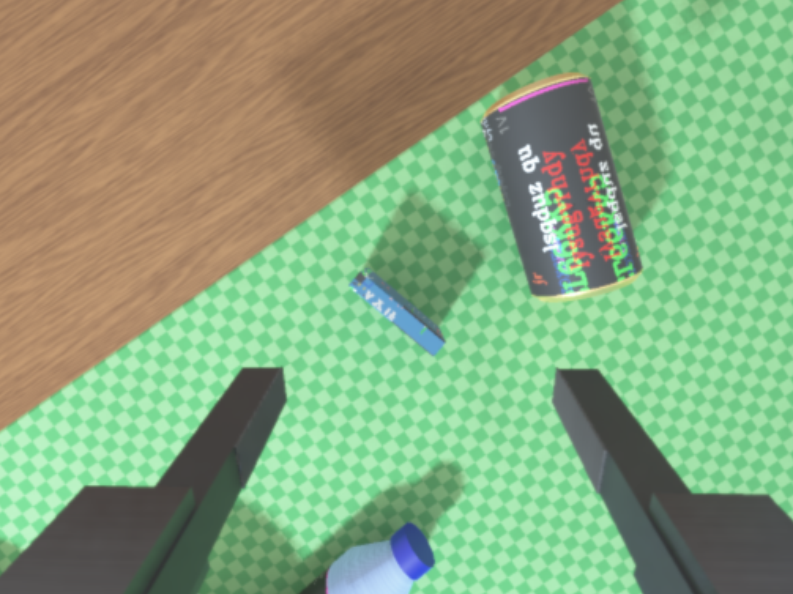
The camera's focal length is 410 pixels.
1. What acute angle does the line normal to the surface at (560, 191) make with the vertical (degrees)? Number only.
20
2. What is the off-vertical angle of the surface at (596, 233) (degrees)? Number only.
89
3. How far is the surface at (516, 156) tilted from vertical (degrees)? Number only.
38
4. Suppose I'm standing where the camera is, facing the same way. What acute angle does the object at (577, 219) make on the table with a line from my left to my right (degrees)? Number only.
72
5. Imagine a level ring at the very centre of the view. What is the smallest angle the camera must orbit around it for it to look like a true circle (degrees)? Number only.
7
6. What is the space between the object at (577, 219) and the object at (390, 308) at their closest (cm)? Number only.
6.2
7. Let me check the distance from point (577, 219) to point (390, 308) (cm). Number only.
11.6
